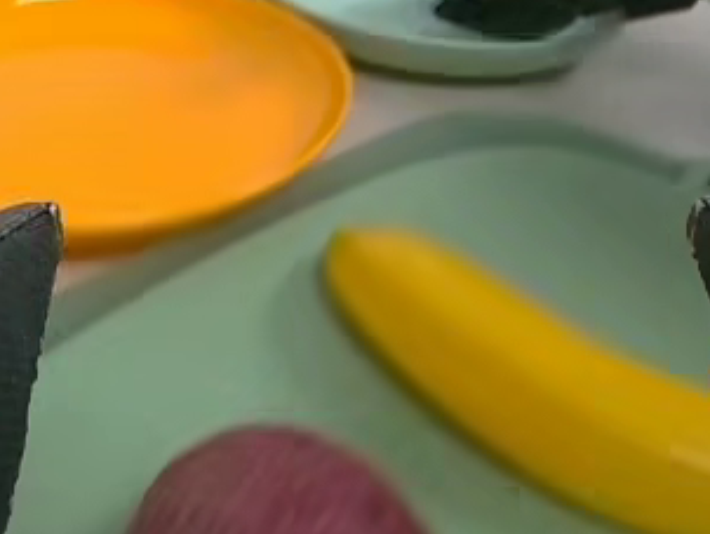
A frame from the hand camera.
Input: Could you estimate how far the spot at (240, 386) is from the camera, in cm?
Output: 24
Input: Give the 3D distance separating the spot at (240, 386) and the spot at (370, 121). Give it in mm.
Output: 147
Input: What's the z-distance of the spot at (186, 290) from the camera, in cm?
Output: 27
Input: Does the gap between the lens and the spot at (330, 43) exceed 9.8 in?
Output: yes
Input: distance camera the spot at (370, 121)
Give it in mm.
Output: 354
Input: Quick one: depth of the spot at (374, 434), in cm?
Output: 24
